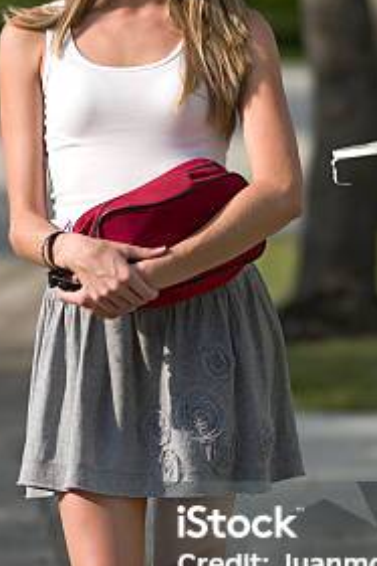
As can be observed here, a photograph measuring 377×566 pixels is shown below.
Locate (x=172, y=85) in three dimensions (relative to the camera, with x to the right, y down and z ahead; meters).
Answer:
(-0.03, -0.33, 8.77)

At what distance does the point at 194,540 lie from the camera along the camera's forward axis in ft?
29.3

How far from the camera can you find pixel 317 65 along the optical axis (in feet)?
85.0

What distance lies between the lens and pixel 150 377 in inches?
345

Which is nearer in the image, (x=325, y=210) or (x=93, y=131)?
(x=93, y=131)

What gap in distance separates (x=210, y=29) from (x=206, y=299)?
46cm

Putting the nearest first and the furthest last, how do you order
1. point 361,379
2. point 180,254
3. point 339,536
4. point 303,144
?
point 180,254
point 339,536
point 361,379
point 303,144

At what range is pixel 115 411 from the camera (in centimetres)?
873

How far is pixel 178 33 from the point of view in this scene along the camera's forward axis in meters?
8.88

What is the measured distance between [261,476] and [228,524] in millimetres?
236

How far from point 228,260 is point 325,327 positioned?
1678 cm

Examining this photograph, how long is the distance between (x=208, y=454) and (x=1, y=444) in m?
10.9

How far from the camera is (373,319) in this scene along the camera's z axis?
25.6 meters

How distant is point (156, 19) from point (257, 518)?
1724 millimetres

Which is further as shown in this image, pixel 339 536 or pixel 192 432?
pixel 339 536

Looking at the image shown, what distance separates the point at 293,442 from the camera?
29.7ft

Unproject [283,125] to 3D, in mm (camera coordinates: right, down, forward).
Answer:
(163, -271, 8932)

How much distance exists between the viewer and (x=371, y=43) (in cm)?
2610

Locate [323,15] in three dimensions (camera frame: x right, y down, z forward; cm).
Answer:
(67, -133, 2577)

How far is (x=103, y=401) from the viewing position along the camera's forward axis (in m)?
8.78

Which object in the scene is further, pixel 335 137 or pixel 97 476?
pixel 335 137

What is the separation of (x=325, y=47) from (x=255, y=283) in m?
17.0

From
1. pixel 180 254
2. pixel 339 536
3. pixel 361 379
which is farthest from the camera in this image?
pixel 361 379
